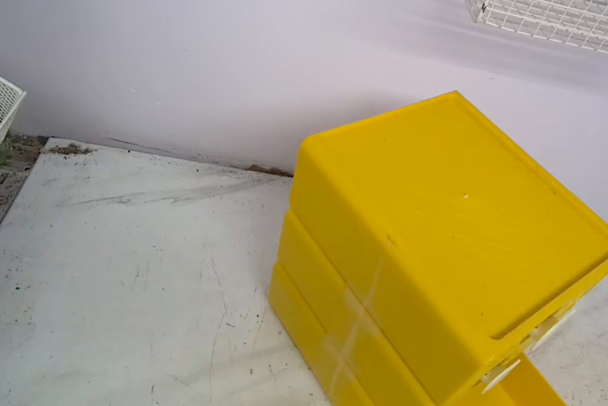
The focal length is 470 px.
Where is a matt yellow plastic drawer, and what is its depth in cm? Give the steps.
Pixel: (467, 250)
Endpoints: (378, 116), (536, 330)
Span in the image = √((536 − 378)² + (330 − 116)²) = 266 px
Actual span ≈ 20.2 cm
Depth = focal length × actual span ÷ span in the image = 470 × 20.2 ÷ 266 = 35.7 cm
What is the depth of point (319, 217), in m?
0.375
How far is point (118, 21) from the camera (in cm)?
52.4
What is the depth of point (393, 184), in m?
0.354
